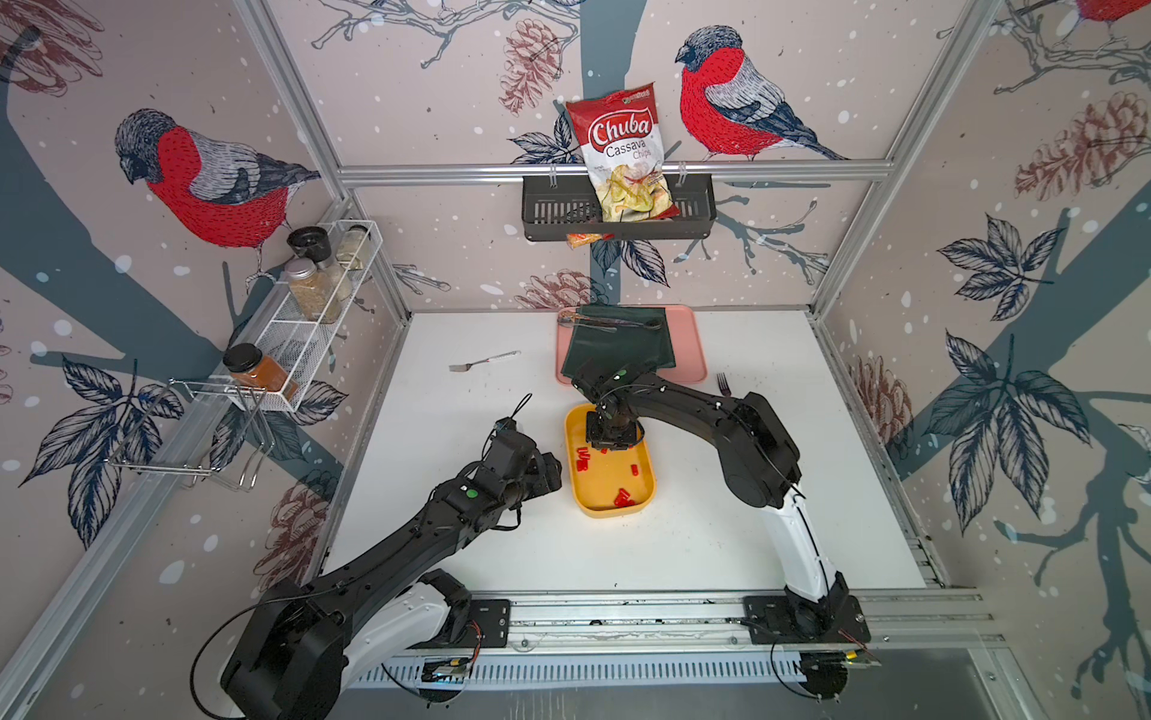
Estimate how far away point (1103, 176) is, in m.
0.57
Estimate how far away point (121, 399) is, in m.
0.54
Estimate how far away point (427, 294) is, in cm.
123.4
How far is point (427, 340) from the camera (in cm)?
118.4
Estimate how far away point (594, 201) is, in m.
0.91
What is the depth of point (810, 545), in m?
0.62
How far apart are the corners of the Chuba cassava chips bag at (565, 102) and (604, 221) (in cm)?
22.9
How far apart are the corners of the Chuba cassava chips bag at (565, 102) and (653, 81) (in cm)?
18.6
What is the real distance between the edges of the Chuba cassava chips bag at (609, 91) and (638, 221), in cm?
24.9
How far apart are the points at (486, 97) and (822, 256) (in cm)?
92.8
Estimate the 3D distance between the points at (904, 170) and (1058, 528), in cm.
70.2
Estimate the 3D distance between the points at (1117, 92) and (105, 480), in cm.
134.2
